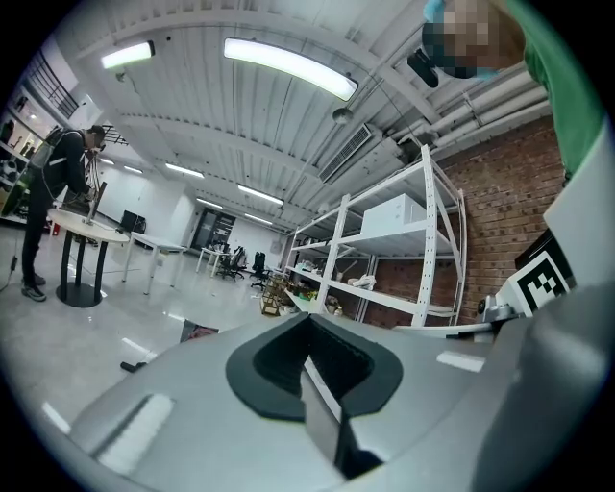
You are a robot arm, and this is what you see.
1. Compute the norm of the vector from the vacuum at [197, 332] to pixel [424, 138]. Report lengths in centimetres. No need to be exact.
approx. 259cm
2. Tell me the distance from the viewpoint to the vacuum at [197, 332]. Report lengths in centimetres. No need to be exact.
approx. 72cm
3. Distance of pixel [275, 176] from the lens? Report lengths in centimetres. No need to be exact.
approx. 316cm
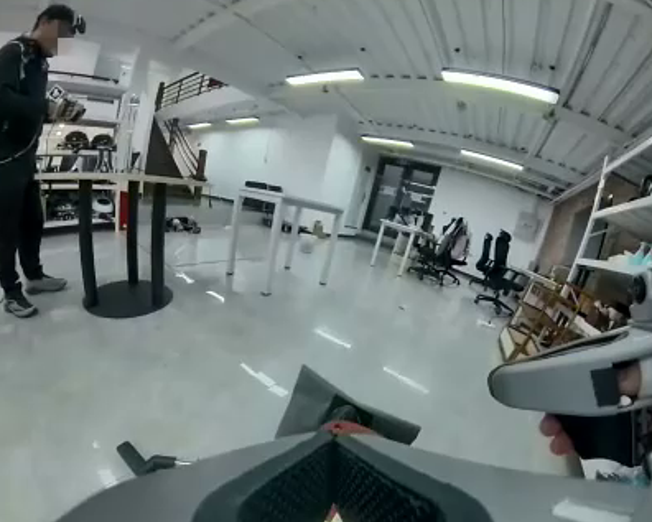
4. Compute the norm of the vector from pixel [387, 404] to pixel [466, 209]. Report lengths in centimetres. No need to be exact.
approx. 545cm
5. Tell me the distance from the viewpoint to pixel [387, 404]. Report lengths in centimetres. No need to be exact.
approx. 97cm
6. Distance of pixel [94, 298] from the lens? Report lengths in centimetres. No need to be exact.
approx. 113cm
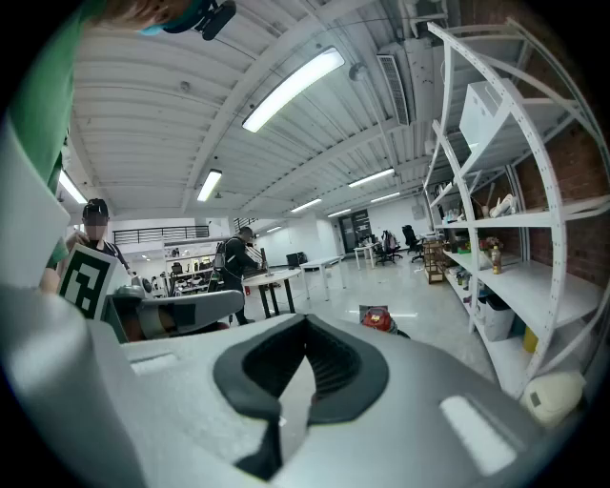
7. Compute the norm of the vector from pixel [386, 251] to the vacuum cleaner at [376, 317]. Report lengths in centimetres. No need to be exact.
approx. 417cm
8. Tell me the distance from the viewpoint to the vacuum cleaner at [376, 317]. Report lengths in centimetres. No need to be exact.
approx. 99cm
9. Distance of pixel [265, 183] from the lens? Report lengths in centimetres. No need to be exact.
approx. 341cm
